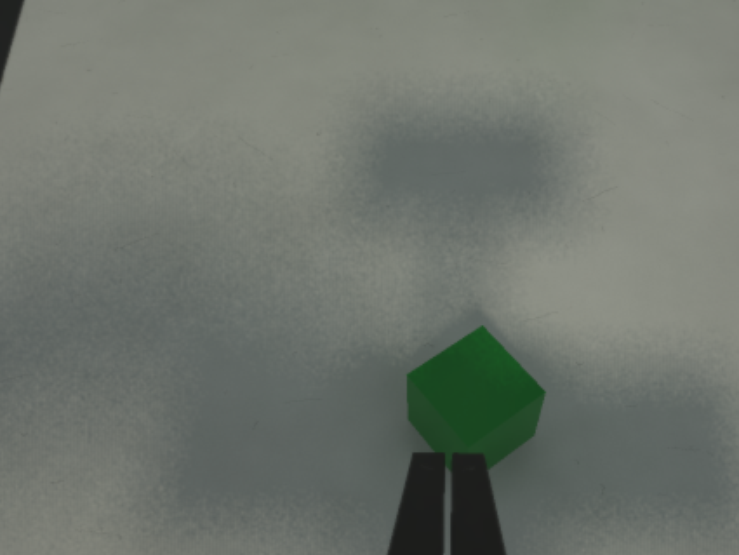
<question>sideways and vertical correction to aim the gripper at the spot at pixel column 246, row 96?</question>
<answer>7.9 cm left, 6.4 cm up</answer>
<question>Please say distance from gripper finger tip until the cube at column 473, row 399.</question>
<answer>about 6.8 cm</answer>
<question>Where along the depth axis is the spot at pixel column 668, row 319, counting from the camera?</question>
<answer>about 23.8 cm</answer>
<question>How far must the end effector move forward until its tips are level with the spot at pixel column 246, row 96?</question>
<answer>about 19.1 cm</answer>
<question>Does the end effector have to travel left to line up with the spot at pixel column 668, row 319? Return a boolean.</question>
<answer>false</answer>
